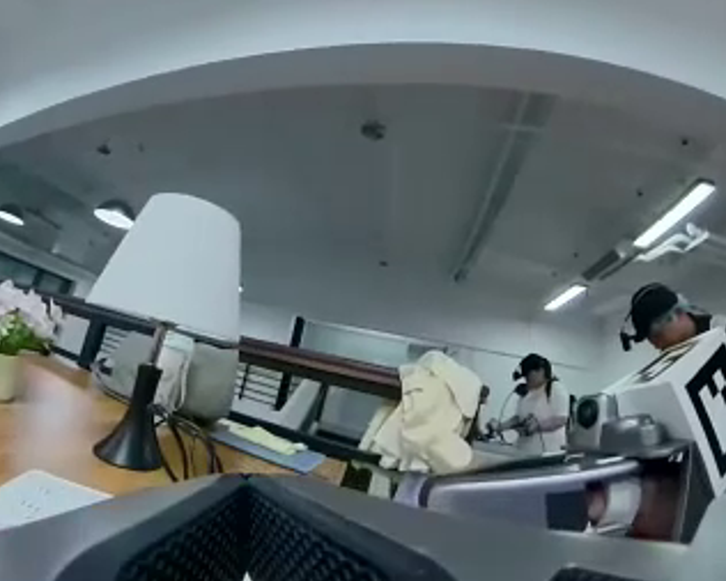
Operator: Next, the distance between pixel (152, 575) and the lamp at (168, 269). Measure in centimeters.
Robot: Best guess: 35.0cm.
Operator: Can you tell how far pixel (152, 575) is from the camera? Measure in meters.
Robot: It's roughly 0.050m from the lens.
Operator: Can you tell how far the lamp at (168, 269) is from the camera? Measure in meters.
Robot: Around 0.341m.
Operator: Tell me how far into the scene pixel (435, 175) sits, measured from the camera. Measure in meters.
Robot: It's roughly 3.542m from the lens.
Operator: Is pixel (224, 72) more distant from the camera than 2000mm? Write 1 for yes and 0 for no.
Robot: 0
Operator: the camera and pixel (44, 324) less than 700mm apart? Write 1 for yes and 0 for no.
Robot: 1
